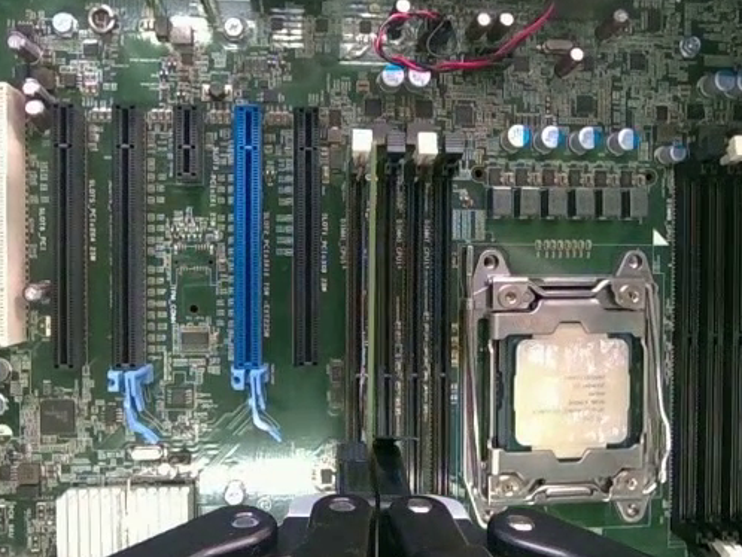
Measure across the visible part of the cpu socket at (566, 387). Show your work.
Actual span ≈ 8.3 cm
Edge pixels: (564, 501), (568, 276)
Apparent span = sqrt((568 - 564)^2 + (501 - 276)^2) = 225 px
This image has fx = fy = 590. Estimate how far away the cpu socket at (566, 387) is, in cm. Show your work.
Distance = focal length * actual span / apparent span = 590 * 8.3 / 225 = 21.8 cm
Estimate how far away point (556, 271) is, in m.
0.219
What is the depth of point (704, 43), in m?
0.223
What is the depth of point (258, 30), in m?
0.209
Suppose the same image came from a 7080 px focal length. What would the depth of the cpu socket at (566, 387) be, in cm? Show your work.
Distance = focal length * actual span / apparent span = 7080 * 8.3 / 225 = 261.2 cm
